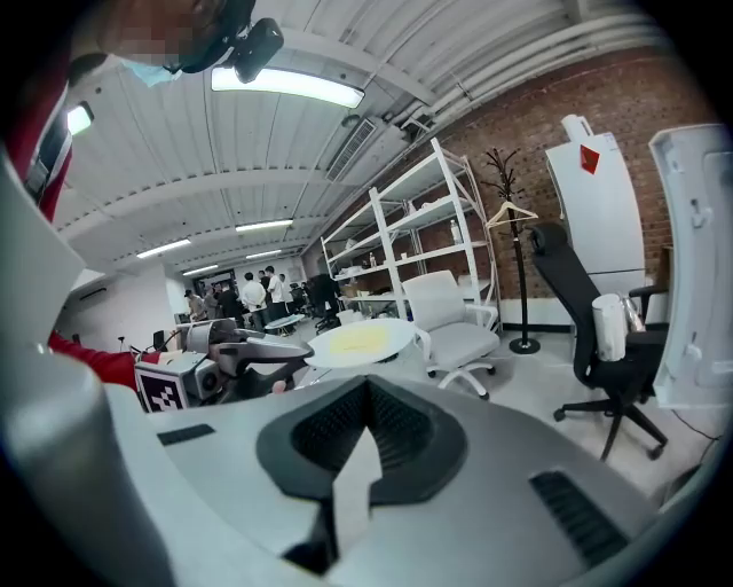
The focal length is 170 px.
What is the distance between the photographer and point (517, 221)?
107.0cm

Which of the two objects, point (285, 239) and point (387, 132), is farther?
point (285, 239)

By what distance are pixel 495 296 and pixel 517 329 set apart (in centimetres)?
42.9

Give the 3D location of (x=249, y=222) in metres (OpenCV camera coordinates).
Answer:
(-2.595, -1.481, 3.371)

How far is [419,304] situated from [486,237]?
98.3 cm

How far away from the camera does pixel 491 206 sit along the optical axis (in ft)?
4.42

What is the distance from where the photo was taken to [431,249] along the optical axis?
206.0 cm

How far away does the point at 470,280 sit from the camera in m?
1.49

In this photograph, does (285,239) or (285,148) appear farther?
(285,239)

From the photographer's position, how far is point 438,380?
114.6 cm

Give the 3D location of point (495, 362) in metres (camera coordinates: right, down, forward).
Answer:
(1.000, 0.566, 1.079)

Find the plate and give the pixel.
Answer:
[361, 341]

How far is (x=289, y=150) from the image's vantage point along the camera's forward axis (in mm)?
1760

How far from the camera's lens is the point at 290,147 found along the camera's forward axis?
1706mm

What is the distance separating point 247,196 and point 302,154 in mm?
1386

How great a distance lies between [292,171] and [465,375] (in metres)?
3.09

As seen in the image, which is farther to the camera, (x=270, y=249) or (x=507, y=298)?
(x=270, y=249)

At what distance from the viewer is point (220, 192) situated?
2091 millimetres
